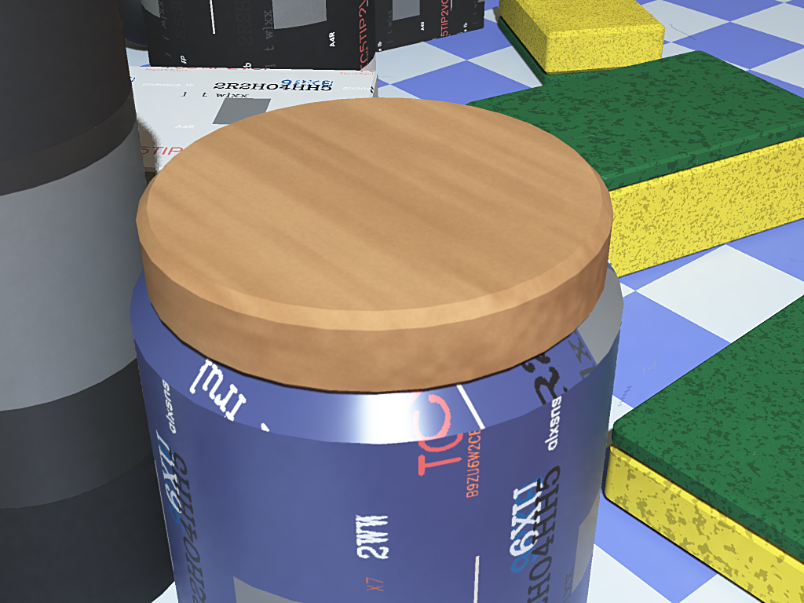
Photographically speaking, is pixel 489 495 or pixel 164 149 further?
pixel 164 149

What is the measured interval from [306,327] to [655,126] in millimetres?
242

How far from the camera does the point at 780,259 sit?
14.92 inches

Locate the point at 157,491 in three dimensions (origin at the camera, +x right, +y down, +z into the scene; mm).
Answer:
(-54, 42, 244)

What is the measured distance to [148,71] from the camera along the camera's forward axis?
33.0cm

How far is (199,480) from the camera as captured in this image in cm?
18.5

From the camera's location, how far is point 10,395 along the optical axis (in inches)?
8.22

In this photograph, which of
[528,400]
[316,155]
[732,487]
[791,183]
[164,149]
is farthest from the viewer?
[791,183]

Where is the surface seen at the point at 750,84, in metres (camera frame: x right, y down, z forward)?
(0.126, -0.078, 0.402)

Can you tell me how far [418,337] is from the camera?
160 millimetres

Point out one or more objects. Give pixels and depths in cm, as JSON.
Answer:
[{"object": "sponge", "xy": [580, 35], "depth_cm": 49.3}]

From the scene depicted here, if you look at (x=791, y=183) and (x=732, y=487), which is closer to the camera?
(x=732, y=487)

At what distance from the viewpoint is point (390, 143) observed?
20.6 cm

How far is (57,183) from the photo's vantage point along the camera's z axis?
193 millimetres

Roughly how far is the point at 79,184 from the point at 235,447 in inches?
2.30

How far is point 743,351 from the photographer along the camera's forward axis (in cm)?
29.3

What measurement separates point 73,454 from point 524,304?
0.345 feet

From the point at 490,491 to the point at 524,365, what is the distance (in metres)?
0.021
